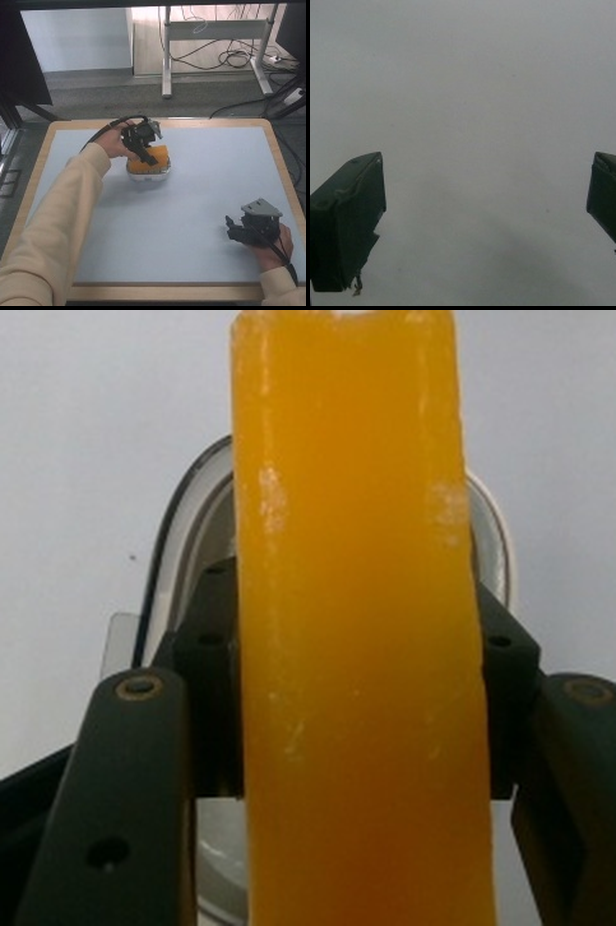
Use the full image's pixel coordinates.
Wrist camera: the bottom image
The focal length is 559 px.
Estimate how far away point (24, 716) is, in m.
0.187
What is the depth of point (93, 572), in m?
0.191
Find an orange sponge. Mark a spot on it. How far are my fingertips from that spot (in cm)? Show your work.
Where the fingertips would meet: pixel (345, 627), depth ≈ 11.2 cm
Orange sponge: pixel (355, 644), depth ≈ 7.6 cm
Forward = object depth - fingertip depth = 7.6 - 11.2 = -3.6 cm
Right of the fingertips ≈ -0.2 cm
Down from the fingertips ≈ 0.2 cm
Distance = sqrt(forward^2 + right^2 + down^2) = sqrt((-3.6)^2 + (-0.2)^2 + 0.2^2) = 3.6 cm
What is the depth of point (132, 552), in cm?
19.1
